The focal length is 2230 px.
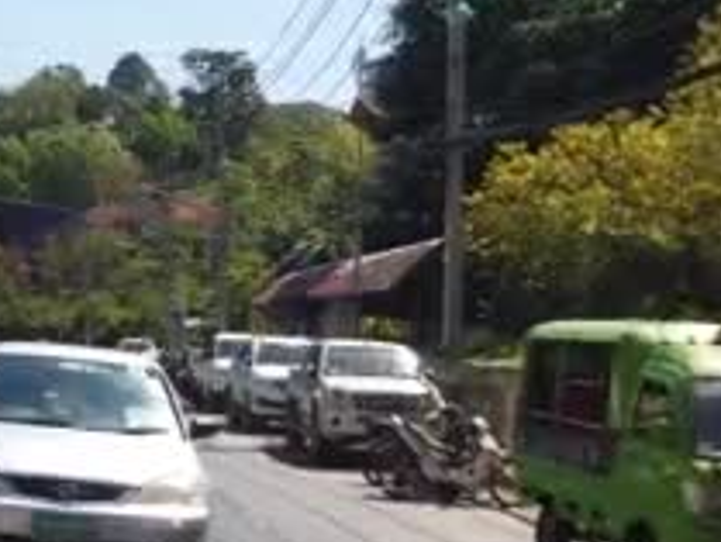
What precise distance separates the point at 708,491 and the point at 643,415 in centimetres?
130

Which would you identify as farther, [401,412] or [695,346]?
[401,412]

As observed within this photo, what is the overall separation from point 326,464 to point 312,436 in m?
0.50

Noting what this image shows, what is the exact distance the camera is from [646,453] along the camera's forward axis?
50.9 feet

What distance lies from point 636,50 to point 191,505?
3843 centimetres

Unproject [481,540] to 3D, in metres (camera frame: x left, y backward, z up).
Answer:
(-1.10, -20.41, -2.46)

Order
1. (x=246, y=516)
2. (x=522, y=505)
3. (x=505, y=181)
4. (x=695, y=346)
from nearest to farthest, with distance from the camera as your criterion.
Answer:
1. (x=695, y=346)
2. (x=246, y=516)
3. (x=522, y=505)
4. (x=505, y=181)

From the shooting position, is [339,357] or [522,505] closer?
[522,505]

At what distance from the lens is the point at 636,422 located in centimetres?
1595

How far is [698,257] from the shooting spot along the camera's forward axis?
3248 cm

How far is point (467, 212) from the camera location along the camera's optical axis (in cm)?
4395

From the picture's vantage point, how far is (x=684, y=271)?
32.7 meters

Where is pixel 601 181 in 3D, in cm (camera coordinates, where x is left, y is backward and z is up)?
(-387, -3615, 144)

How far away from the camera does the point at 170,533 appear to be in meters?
12.8

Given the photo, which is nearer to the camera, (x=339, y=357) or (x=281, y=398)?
(x=339, y=357)

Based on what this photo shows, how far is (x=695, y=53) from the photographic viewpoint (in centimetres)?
3679

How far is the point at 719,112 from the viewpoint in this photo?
32.5m

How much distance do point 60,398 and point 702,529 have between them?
4.28m

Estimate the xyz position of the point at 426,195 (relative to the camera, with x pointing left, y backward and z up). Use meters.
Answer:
(-1.83, -62.80, 2.12)

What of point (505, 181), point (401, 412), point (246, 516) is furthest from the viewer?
point (505, 181)

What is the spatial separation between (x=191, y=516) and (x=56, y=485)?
2.73 feet

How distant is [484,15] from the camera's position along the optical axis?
55330mm

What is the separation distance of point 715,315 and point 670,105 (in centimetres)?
746
